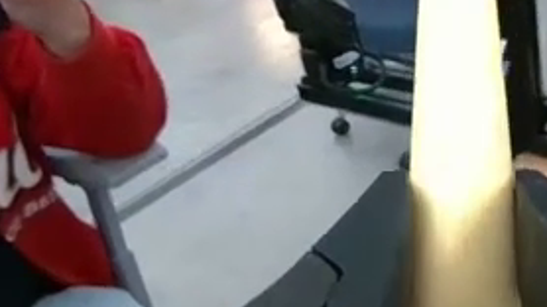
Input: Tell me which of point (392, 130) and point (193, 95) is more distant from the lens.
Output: point (193, 95)
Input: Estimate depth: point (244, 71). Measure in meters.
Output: 3.22
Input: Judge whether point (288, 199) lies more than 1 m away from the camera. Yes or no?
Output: yes
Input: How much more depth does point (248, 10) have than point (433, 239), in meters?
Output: 3.90
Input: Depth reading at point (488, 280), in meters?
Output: 0.09
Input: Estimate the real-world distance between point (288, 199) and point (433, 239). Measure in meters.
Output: 2.05
